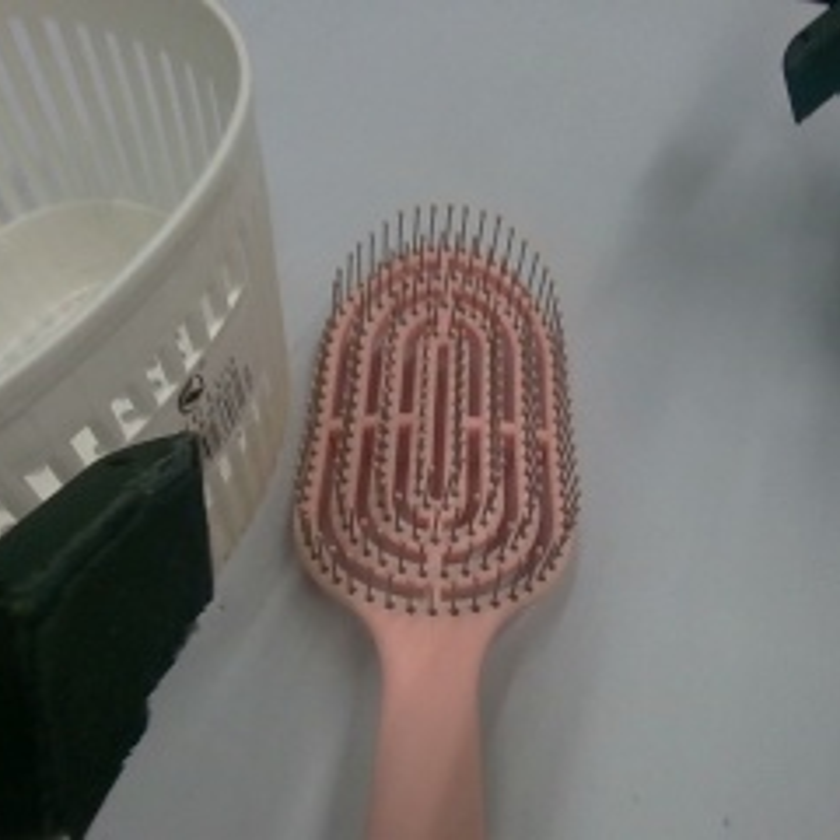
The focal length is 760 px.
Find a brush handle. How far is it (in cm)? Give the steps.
Pixel: (425, 806)
Edges: (381, 727), (479, 729)
Span in pixels = sqrt((479 - 381)^2 + (729 - 727)^2) = 98 px
Real span ≈ 2.0 cm
Distance from the camera = focal length * real span / span in pixels = 760 * 2.0 / 98 = 15.5 cm
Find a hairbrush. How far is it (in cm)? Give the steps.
Pixel: (435, 477)
Edges: (295, 523), (572, 523)
Span in pixels = 572 - 295 = 277 px
Real span ≈ 7.0 cm
Distance from the camera = focal length * real span / span in pixels = 760 * 7.0 / 277 = 19.2 cm
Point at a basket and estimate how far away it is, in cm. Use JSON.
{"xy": [5, 295], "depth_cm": 22.3}
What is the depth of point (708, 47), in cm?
35.7
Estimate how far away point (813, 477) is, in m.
0.222
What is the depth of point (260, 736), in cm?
17.1
